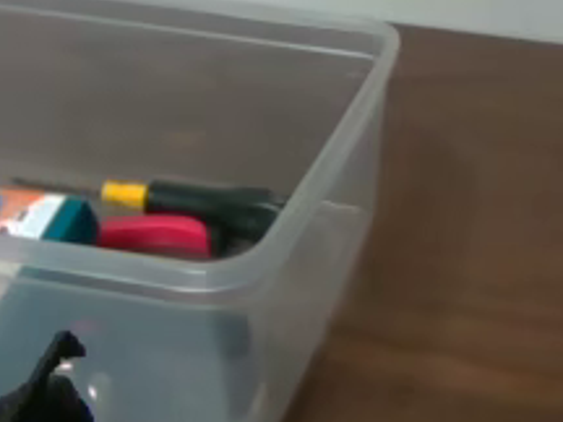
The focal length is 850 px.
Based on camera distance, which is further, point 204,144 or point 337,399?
point 204,144

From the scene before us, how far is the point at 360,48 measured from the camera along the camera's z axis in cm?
36.9

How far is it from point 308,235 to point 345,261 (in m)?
0.098

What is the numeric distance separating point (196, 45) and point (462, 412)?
20.4 centimetres

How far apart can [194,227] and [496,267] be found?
0.444ft

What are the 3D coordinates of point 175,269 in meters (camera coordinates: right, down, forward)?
(-0.027, 0.015, 0.246)

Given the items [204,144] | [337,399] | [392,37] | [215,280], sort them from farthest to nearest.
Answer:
1. [204,144]
2. [392,37]
3. [337,399]
4. [215,280]

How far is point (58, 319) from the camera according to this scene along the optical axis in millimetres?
268

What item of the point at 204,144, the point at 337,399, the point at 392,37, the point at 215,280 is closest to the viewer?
the point at 215,280

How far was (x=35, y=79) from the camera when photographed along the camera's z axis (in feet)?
1.481

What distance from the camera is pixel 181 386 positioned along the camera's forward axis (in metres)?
0.275

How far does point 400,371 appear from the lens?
338 millimetres

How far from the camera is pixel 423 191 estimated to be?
0.439 metres

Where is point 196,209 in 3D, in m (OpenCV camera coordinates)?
(-0.035, -0.001, 0.397)

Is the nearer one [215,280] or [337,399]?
[215,280]

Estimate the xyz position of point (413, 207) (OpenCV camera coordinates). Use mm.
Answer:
(67, -2, 428)

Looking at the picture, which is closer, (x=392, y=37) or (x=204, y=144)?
(x=392, y=37)

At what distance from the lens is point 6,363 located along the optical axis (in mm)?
289

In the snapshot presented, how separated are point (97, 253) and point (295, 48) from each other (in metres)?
0.165

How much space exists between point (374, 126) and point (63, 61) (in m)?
0.180

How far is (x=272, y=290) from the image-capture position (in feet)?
0.852

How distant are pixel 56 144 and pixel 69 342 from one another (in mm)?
215

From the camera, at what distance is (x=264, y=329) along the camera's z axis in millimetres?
271
